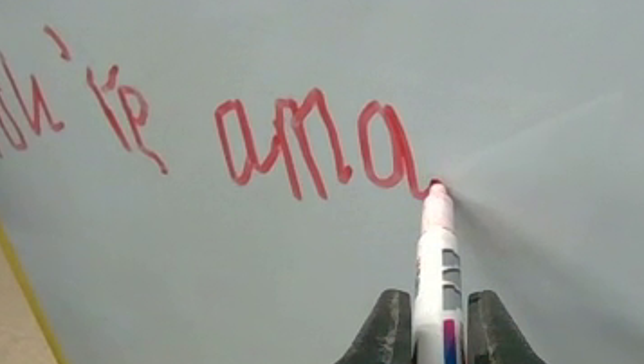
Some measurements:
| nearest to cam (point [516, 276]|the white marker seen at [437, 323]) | white marker seen at [437, 323] |
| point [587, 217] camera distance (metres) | 0.19 |
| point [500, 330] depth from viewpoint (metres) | 0.12 |
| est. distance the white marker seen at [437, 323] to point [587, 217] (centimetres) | 8 |
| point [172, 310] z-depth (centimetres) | 32 |
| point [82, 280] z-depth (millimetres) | 341 |
